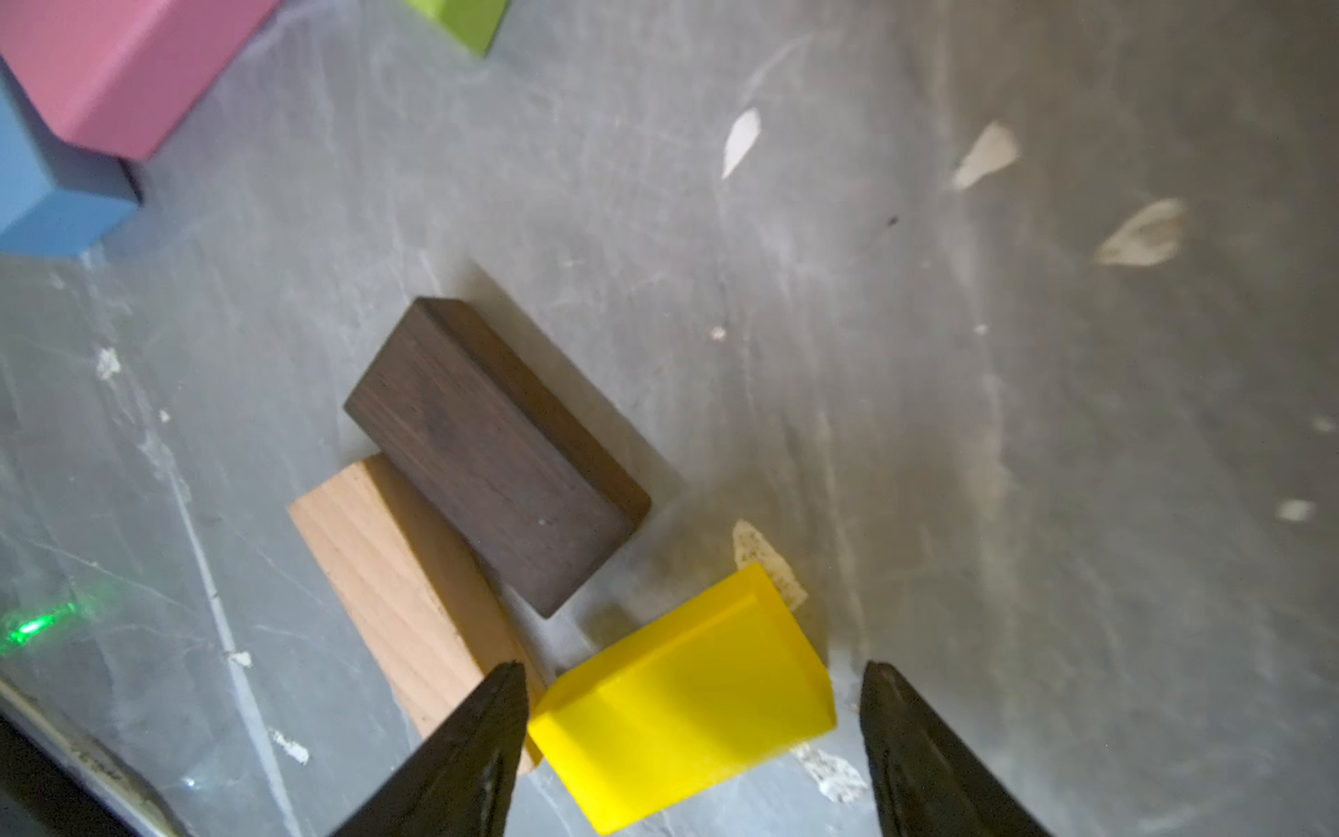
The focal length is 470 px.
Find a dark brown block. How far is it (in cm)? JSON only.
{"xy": [462, 416], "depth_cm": 9.1}
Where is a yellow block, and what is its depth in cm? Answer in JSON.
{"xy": [708, 692], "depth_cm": 9.2}
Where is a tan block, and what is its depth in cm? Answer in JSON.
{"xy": [392, 556], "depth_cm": 10.1}
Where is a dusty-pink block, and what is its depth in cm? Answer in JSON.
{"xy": [132, 79], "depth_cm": 9.4}
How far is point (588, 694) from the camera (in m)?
0.10
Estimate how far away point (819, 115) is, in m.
0.08
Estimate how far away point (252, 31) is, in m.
0.10
